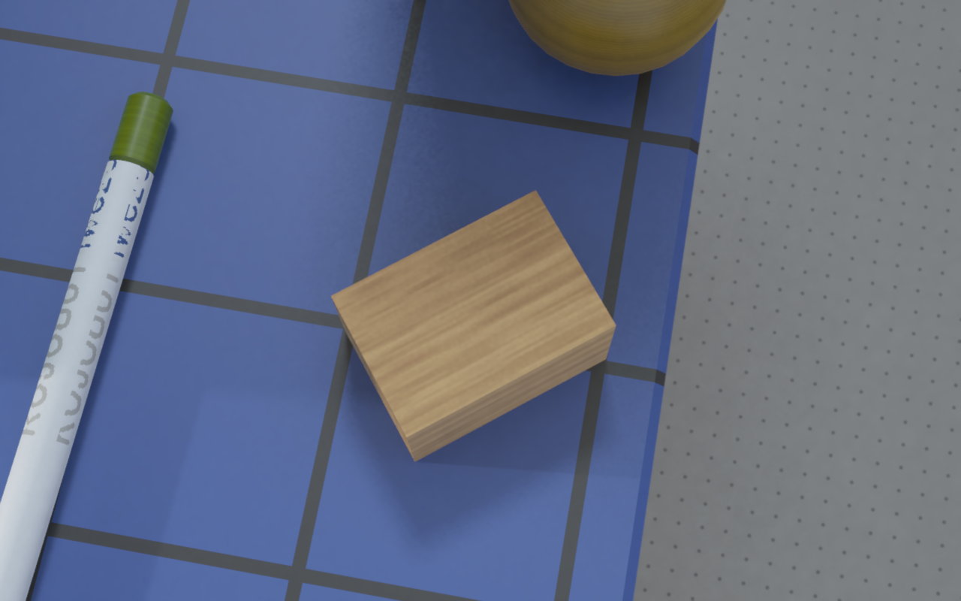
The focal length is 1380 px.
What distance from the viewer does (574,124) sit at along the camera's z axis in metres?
0.267

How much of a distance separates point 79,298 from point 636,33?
0.110 metres

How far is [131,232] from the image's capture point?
0.838ft

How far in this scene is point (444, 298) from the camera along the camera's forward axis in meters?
0.233

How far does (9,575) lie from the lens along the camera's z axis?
23.6cm

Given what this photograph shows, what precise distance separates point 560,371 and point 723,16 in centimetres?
109.0

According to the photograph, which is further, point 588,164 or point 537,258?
point 588,164

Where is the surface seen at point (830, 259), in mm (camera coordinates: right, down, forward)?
(306, -36, 1208)

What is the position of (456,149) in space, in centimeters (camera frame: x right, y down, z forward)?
(-0.5, -2.9, 26.6)

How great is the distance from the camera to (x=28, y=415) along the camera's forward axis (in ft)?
0.805

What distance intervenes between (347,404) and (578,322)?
4.8 cm

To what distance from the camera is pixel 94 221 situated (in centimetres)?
25.4

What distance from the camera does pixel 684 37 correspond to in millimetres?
245

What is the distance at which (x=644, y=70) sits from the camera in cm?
25.3

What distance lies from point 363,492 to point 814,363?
0.984 meters

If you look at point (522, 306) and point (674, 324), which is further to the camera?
point (674, 324)

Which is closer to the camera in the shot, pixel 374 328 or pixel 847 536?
pixel 374 328

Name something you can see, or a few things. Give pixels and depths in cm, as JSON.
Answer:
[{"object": "block", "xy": [475, 324], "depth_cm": 23.2}]
